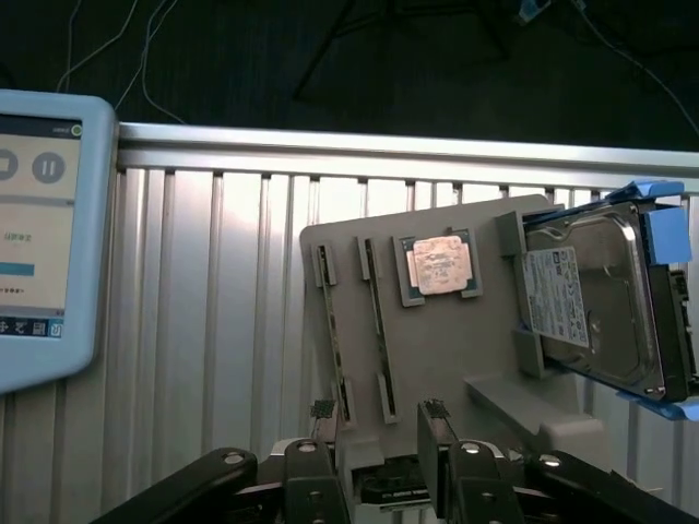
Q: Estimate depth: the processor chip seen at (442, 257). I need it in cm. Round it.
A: I'd say 34 cm.
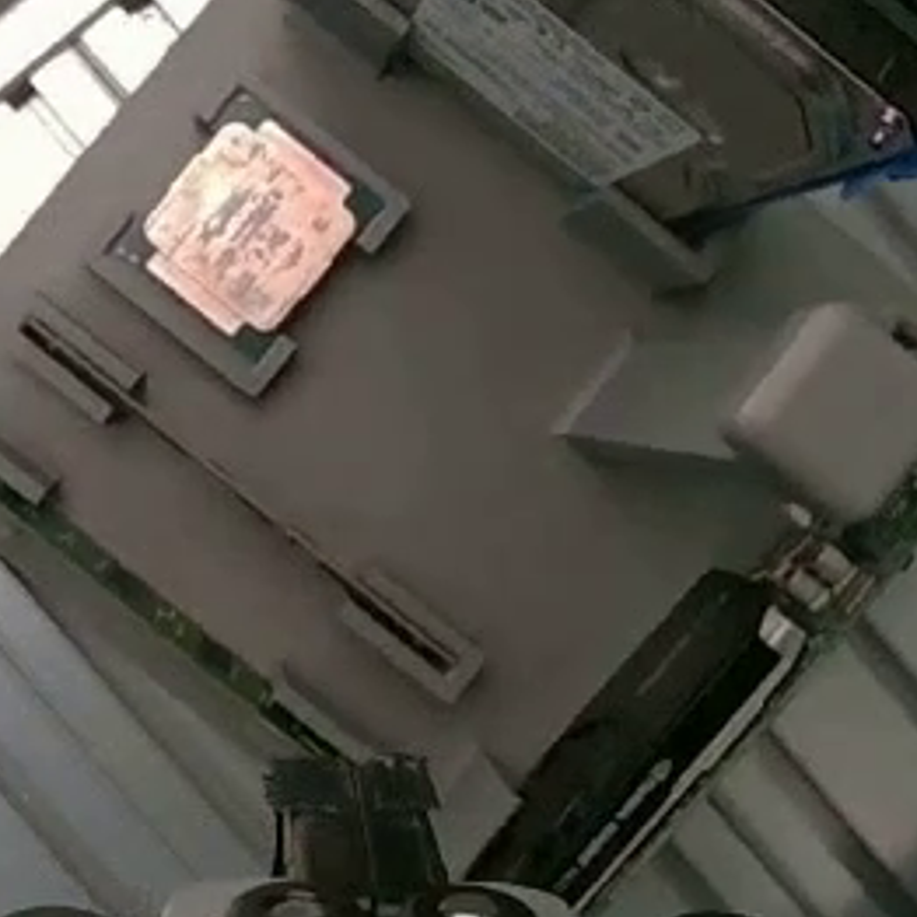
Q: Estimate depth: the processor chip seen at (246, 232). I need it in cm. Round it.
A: I'd say 35 cm.
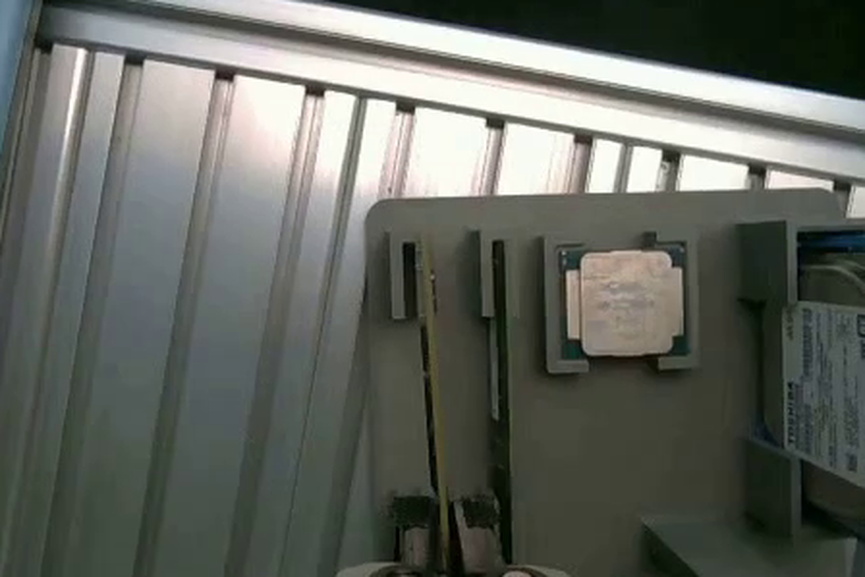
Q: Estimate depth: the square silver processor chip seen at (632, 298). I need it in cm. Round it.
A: I'd say 31 cm.
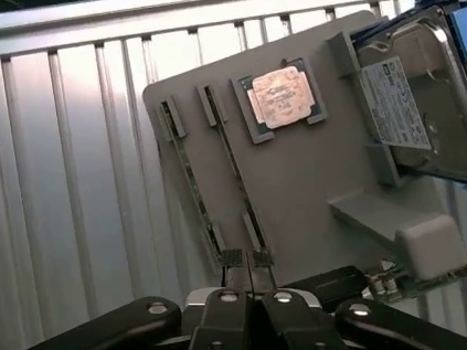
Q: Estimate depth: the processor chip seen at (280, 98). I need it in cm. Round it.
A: I'd say 35 cm.
